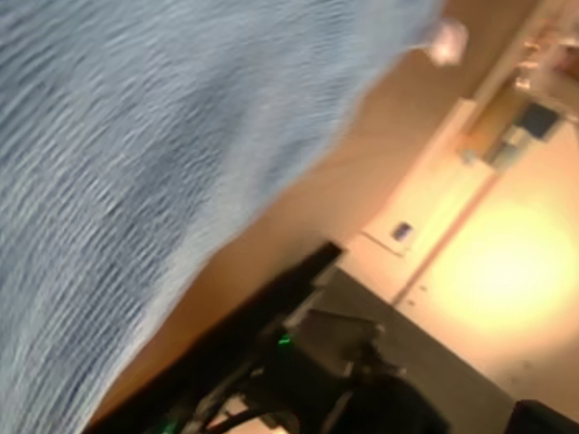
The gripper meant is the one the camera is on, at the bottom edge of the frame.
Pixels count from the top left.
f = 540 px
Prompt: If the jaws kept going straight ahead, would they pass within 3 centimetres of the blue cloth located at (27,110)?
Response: No.

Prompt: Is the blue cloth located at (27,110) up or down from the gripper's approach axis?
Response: Up.

